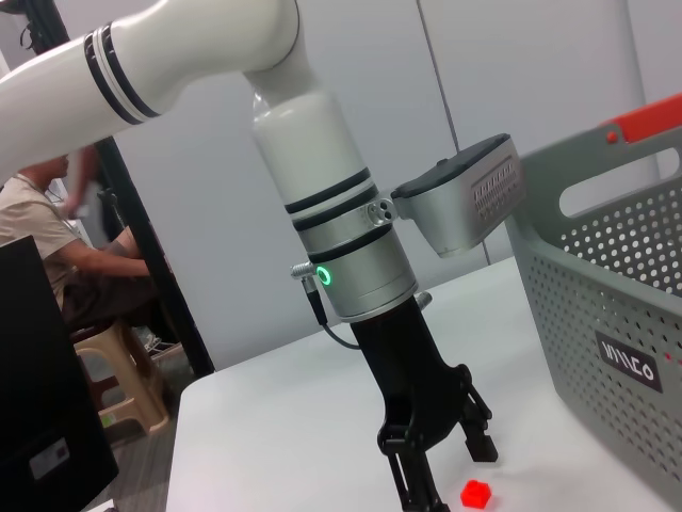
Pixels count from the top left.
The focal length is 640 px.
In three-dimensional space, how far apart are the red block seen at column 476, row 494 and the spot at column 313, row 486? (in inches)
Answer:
around 5.7 inches
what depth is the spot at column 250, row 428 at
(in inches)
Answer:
around 25.6 inches
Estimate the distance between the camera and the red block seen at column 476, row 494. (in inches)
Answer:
around 17.4 inches
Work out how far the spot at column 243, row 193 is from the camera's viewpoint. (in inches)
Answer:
around 31.3 inches
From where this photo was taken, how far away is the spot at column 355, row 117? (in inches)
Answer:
around 30.7 inches
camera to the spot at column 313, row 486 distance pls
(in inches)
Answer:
around 20.8 inches
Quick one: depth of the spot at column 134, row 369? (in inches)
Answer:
around 95.1 inches
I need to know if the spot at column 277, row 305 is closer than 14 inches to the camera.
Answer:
no
